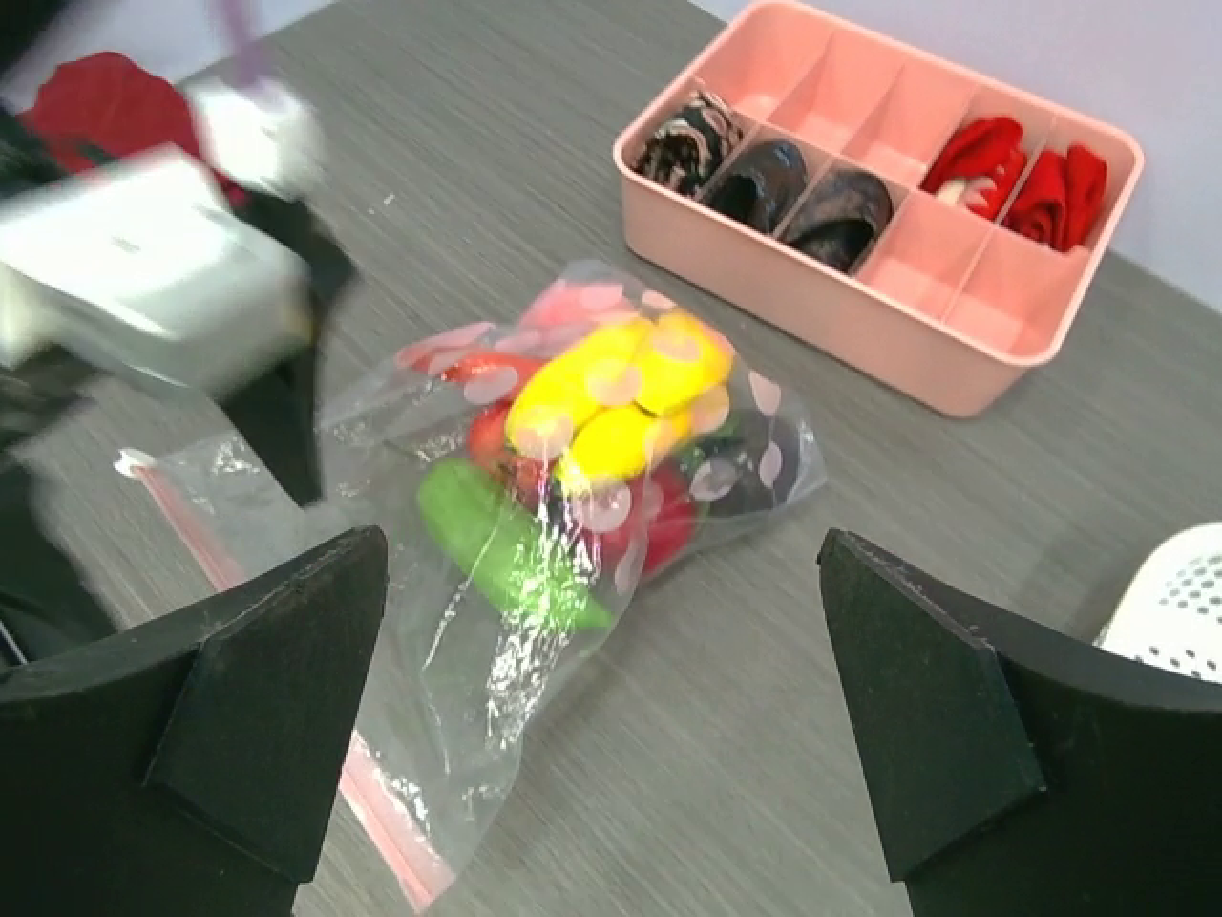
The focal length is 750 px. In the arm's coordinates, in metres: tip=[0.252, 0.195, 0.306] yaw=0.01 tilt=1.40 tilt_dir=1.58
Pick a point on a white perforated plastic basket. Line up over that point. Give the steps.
White perforated plastic basket: pixel (1165, 625)
Where the gripper would land: (598, 759)
Offset right in the image ≈ 0.328 m
Offset up in the image ≈ 0.074 m
Image right, in the arm's axes = (cos(yaw), sin(yaw)) = (cos(0.01), sin(0.01)) = (1.000, 0.010)
Image up, in the arm's axes = (-sin(yaw), cos(yaw)) = (-0.010, 1.000)
Move = offset right × image right + offset up × image up = 0.328 × (1.000, 0.010) + 0.074 × (-0.010, 1.000) = (0.327, 0.077) m
Target = tip + move = (0.252, 0.195) + (0.327, 0.077) = (0.579, 0.272) m
Distance to move = √(0.327² + 0.077²) = 0.336 m
Already lined up (within 0.02 m)? 0.336 ≥ 0.02, so no
